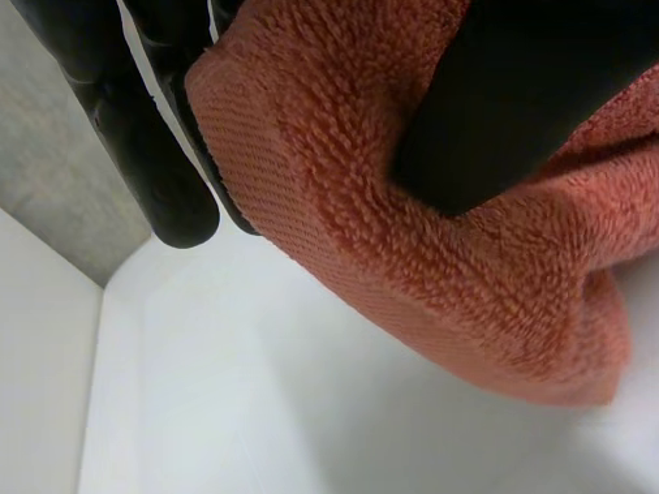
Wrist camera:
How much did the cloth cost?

Can't tell from the photo.

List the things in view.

Black gripper fingers, reddish-orange cloth, white surface, grey area

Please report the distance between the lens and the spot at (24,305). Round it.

About 48 cm

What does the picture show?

Black gripper fingers are holding a reddish-orange terry cloth above a smooth white surface.

